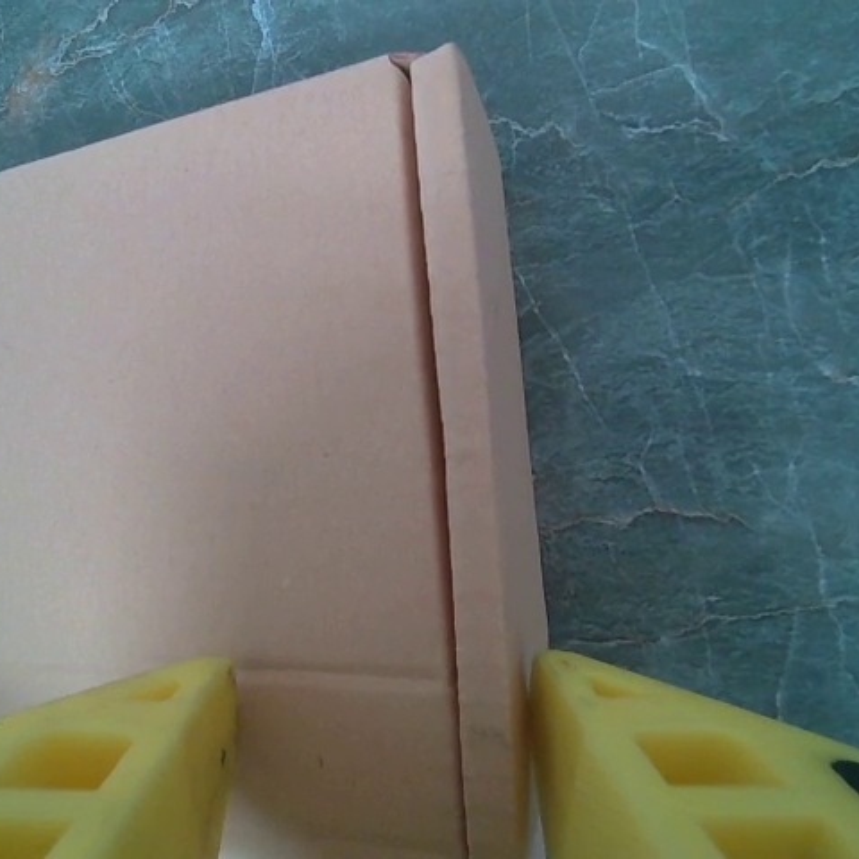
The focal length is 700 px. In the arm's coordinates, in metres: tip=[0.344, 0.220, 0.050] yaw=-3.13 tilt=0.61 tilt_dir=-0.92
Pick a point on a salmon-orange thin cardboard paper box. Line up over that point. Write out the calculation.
Salmon-orange thin cardboard paper box: at (165, 392)
Spot straight below the gripper: (384, 686)
Gap right in the image ≈ -0.031 m
Gap up in the image ≈ 0.039 m
Image right, in the arm's axes = (cos(yaw), sin(yaw)) = (cos(-3.13), sin(-3.13)) = (-1.000, -0.012)
Image up, in the arm's axes = (-sin(yaw), cos(yaw)) = (0.012, -1.000)
Move = gap right × image right + gap up × image up = -0.031 × (-1.000, -0.012) + 0.039 × (0.012, -1.000) = (0.031, -0.039) m
Target = tip + move = (0.344, 0.220) + (0.031, -0.039) = (0.375, 0.181) m
Length of the move = √(0.031² + (-0.039)²) = 0.050 m
Lined up to begin with (within 0.02 m)? 0.050 ≥ 0.02, so no
